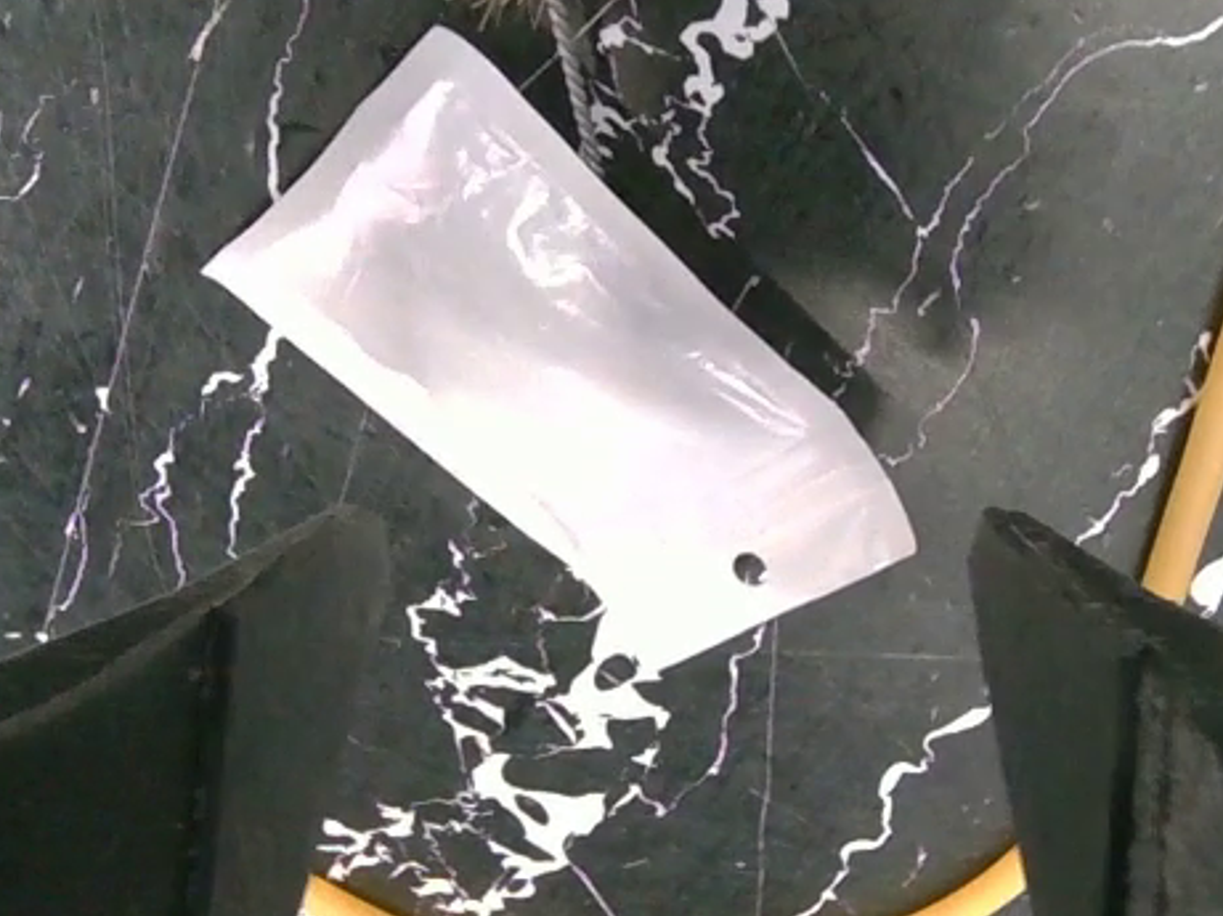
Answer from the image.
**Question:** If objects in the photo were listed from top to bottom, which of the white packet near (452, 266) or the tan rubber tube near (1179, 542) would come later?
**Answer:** The tan rubber tube

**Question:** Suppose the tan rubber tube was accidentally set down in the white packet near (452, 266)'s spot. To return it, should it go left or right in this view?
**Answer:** Right

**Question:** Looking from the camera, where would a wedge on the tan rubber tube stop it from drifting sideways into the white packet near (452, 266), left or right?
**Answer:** Left

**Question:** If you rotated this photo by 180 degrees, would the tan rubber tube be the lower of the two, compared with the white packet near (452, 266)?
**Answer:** No

